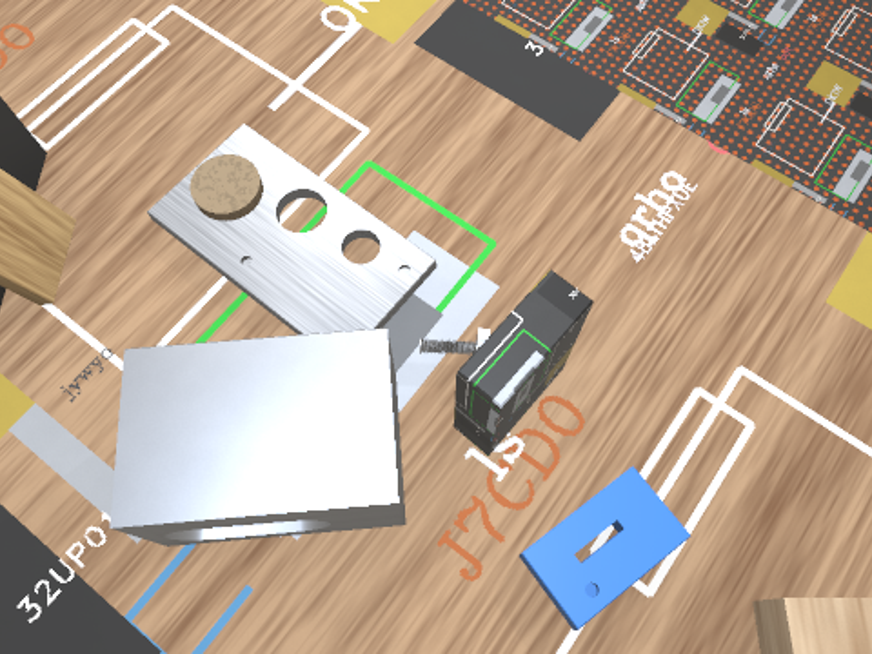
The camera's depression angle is 68 deg.
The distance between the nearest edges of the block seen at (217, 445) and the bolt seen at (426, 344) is 1.5cm.
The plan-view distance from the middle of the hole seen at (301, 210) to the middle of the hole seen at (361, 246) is 3.8cm.
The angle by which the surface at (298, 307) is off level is 0 deg.
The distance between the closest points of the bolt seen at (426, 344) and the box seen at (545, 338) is 0.5cm.
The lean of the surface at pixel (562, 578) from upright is 90 deg.
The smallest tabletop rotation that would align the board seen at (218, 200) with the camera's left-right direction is 39 deg.
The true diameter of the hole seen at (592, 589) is 0.6cm.
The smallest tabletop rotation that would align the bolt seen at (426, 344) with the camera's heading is 86 deg.
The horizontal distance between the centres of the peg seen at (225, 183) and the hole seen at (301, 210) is 4.1cm.
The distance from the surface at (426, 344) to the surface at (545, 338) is 8.7cm.
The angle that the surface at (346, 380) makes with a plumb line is 90 deg.
